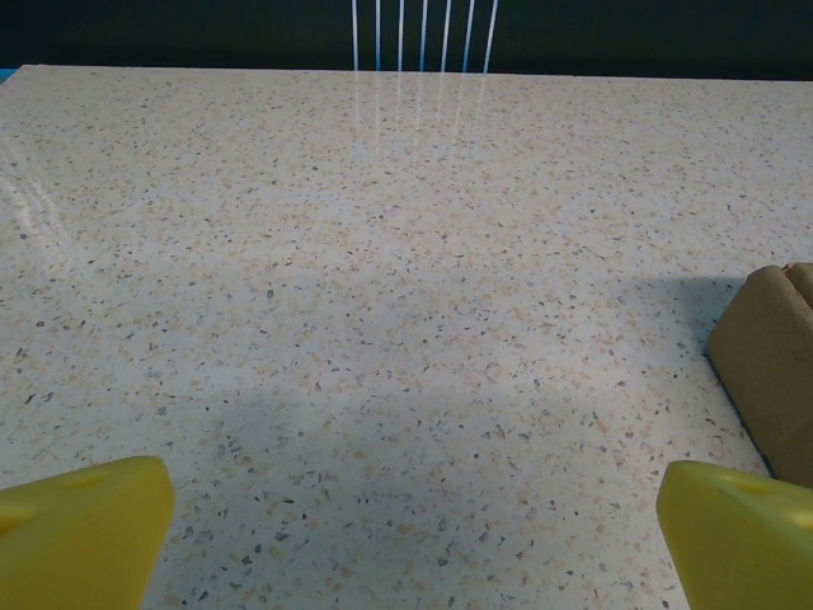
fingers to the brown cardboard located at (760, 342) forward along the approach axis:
0.092m.
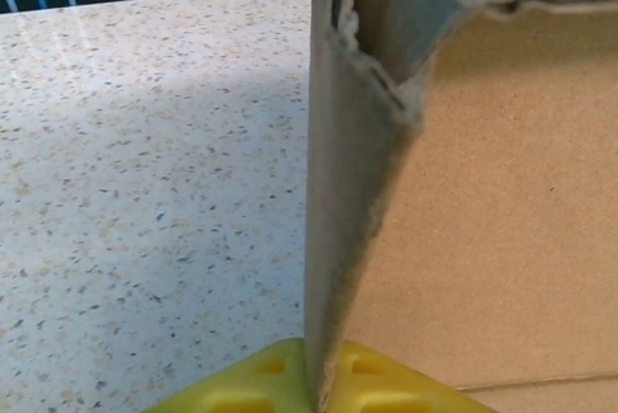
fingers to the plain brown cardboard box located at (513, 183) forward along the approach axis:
0.037m.
